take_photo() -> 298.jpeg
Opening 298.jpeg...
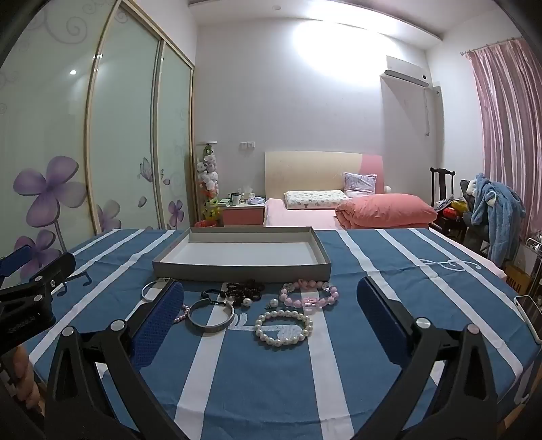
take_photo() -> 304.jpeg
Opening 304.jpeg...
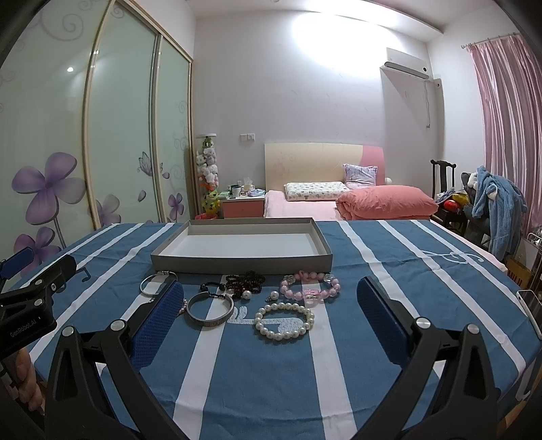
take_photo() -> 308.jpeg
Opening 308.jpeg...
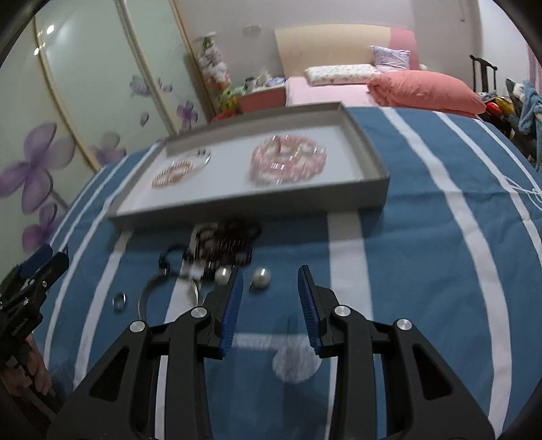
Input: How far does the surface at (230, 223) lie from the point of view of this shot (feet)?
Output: 0.6 ft
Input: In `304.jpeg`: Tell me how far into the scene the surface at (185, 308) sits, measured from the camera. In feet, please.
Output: 0.8 ft
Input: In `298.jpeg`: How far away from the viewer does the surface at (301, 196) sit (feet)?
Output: 7.1 ft
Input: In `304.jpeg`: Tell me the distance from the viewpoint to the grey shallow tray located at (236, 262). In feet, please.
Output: 1.1 ft
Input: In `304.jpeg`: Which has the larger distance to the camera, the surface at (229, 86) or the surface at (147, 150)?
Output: The surface at (229, 86)
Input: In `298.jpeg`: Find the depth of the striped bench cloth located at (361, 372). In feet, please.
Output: 0.5 ft
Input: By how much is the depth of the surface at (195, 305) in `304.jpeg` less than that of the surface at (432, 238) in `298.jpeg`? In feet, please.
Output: 0.8 ft
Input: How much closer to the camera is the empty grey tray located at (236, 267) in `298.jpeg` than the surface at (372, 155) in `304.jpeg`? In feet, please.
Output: 6.4 ft
